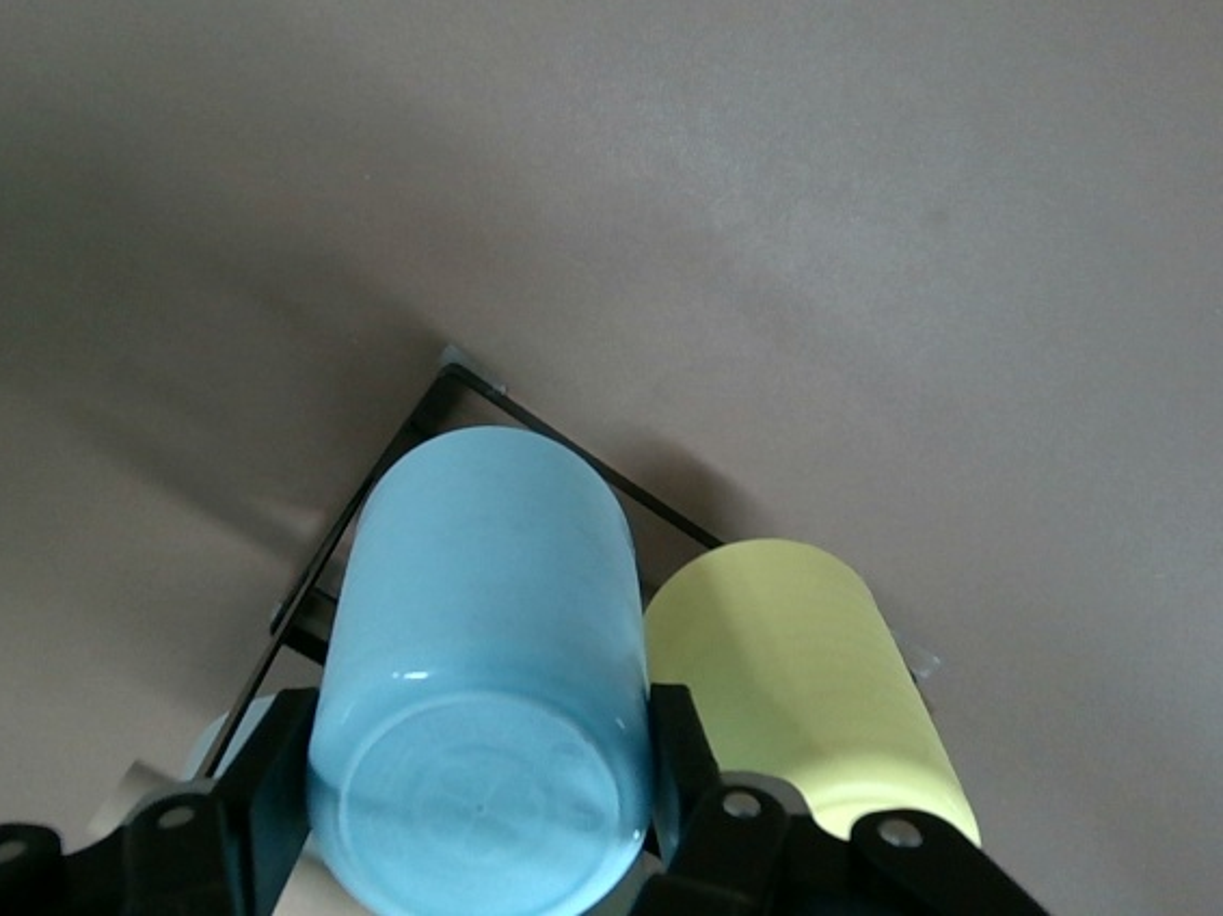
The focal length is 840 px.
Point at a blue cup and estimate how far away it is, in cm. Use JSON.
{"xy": [480, 748], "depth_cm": 13.1}
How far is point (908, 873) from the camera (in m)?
0.097
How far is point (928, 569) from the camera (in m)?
0.336
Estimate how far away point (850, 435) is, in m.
0.319
